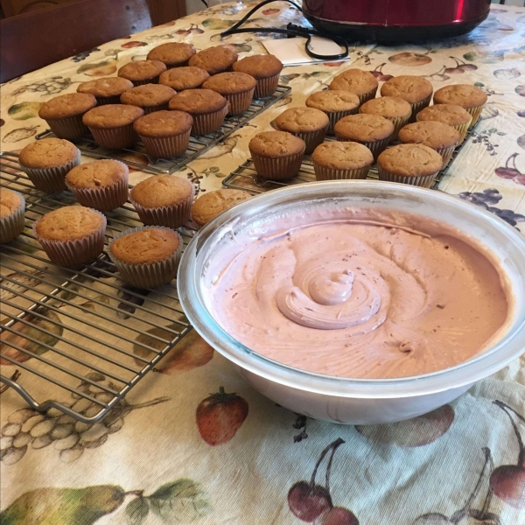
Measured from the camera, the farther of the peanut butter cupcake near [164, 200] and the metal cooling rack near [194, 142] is the metal cooling rack.
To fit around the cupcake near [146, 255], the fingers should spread 2.7 inches.
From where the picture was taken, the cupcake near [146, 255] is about 29.6 inches away.
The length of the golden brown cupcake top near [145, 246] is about 2.7 inches.
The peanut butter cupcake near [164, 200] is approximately 2.7 inches in width.
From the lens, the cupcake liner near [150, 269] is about 29.6 inches away.
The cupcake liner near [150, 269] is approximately 2.5 inches in width.
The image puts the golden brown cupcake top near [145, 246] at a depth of 30.1 inches.
